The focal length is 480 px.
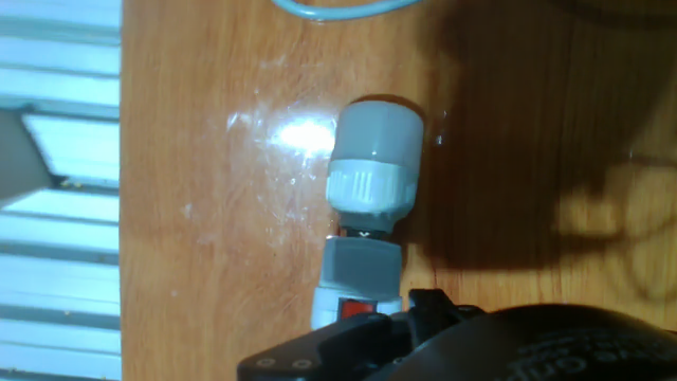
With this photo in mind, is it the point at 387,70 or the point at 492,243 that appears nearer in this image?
the point at 387,70

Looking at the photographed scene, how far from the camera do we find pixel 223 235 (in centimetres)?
30.2

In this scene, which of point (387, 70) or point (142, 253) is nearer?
point (387, 70)

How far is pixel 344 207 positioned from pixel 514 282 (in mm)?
134

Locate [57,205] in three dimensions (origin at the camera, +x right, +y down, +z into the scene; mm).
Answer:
(-180, 8, 301)

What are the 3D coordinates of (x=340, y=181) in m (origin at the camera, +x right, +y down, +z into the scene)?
(-0.003, -0.006, 0.245)

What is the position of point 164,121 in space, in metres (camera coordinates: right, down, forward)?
(-0.108, -0.043, 0.288)

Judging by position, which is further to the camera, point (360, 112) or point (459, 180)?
point (459, 180)

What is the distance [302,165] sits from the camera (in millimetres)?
293

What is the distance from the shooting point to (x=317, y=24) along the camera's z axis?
0.276 m

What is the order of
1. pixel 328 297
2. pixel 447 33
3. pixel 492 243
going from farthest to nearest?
pixel 492 243, pixel 447 33, pixel 328 297

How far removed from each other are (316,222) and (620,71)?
20.0 centimetres

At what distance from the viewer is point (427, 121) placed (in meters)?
0.286

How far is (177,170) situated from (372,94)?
128mm

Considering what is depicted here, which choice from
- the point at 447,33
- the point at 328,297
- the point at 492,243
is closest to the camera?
the point at 328,297

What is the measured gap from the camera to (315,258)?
304 millimetres

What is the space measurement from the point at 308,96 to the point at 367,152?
0.219 ft

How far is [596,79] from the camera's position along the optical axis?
0.922 feet

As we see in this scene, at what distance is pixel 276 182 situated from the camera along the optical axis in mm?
295

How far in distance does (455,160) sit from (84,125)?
0.740ft

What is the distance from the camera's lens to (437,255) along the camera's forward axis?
303mm

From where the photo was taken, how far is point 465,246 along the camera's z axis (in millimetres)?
302

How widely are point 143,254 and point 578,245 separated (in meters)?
0.274
